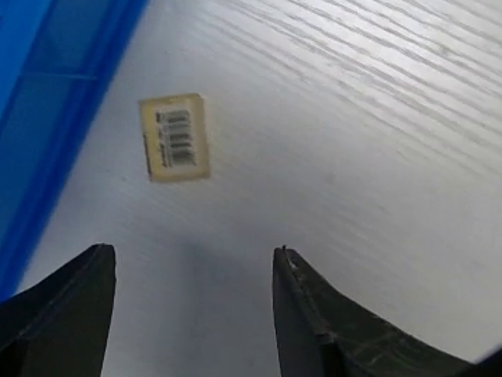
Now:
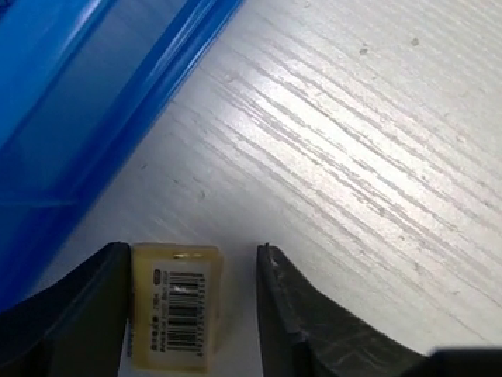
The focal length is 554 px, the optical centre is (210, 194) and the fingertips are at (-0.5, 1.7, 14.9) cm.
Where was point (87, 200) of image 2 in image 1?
[107, 75]
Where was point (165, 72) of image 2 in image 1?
out of view
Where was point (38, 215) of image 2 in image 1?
[75, 87]
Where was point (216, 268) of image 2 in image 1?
[199, 107]
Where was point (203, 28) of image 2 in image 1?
out of view
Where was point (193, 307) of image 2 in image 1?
[185, 133]
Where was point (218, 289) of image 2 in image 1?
[202, 120]
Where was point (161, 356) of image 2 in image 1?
[168, 170]
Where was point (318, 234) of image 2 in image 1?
[268, 71]
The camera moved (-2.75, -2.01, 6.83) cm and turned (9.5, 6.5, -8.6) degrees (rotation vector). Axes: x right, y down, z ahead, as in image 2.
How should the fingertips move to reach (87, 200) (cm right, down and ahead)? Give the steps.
Same point in image 1: (107, 75)
Lens distortion: small
With the camera's turn undone = (107, 75) rotated by (-9.5, -6.5, 8.6) degrees = (56, 148)
Disparity in y = 148 - 200 = -52 px
Pixels from centre = 148 - 194 = -46 px
Depth = (focal length * move down - pixels from centre * move ahead) / disparity = (554 * (-2.01) - (-46) * 6.83) / (-52) = (-1113.54 - (-314.18)) / (-52) = -799.36 / (-52) = 15.4 cm
Right of the camera = (x - centre x) * depth / focal length = (87 - 210) * 15.4 / 554 = -3.4 cm
Down from the camera = (y - centre y) * depth / focal length = (200 - 194) * 15.4 / 554 = 0.2 cm
Offset = (right, down, depth) - fingertips = (-3.4, 0.2, 15.4) - (-0.5, 1.7, 14.9) = (-2.9, -1.5, 0.5) cm
Between the fingers? maybe
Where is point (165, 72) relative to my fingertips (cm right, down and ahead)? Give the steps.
Same point in image 1: out of view, so can't triangulate
Depth ~ 14.6 cm
Right of the camera = (x - centre x) * depth / focal length = (165 - 210) * 14.6 / 554 = -1.2 cm
Down from the camera = (y - centre y) * depth / focal length = (72 - 194) * 14.6 / 554 = -3.2 cm
Offset = (right, down, depth) - fingertips = (-1.2, -3.2, 14.6) - (-0.5, 1.7, 14.9) = (-0.7, -4.9, -0.3) cm
Between the fingers? no
